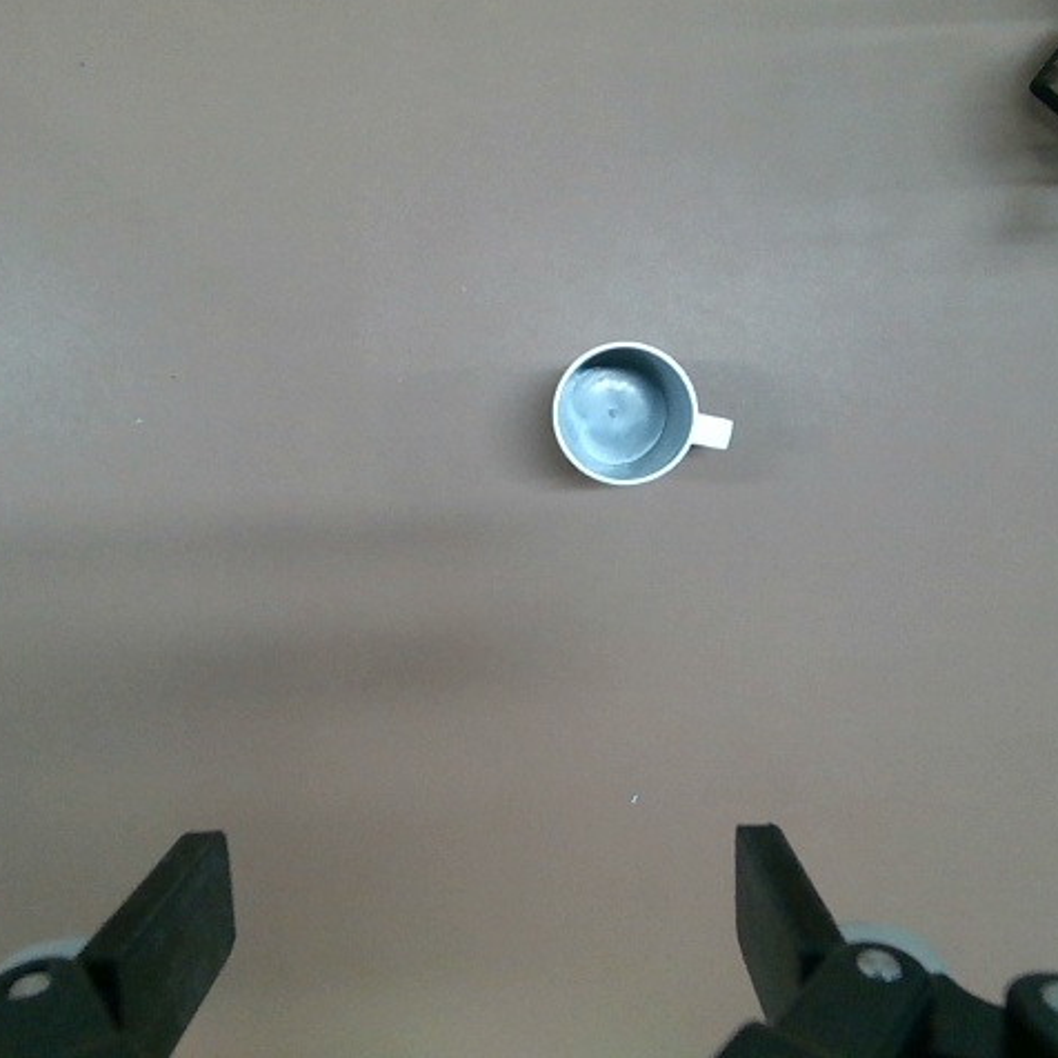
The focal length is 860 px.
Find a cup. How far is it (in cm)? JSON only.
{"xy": [630, 418], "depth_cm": 58.2}
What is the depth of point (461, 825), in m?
0.632
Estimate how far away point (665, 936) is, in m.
0.644
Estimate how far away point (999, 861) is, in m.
0.633
